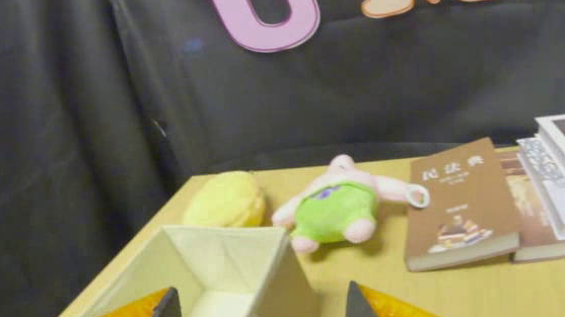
farther of the plush toy located at (343, 207) and the surface at (376, 219):
the surface at (376, 219)
depth reading for the surface at (417, 181):
563 mm
est. distance the plush toy located at (343, 207) to the surface at (280, 36):
571 mm
the surface at (485, 123) depth value:
724 mm
the surface at (208, 232) z distance from camera:
376 mm
